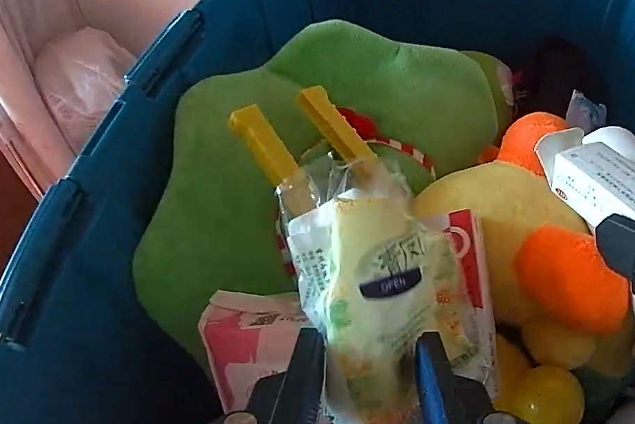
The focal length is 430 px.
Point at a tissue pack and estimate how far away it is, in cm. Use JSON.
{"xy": [381, 293], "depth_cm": 11.4}
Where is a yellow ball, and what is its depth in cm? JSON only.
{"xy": [547, 390], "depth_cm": 14.3}
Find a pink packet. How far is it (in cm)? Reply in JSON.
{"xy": [256, 341], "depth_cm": 13.8}
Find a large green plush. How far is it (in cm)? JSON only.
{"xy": [243, 154], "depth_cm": 16.8}
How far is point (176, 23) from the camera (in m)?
0.175
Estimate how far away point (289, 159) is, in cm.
16.3
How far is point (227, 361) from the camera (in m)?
0.140
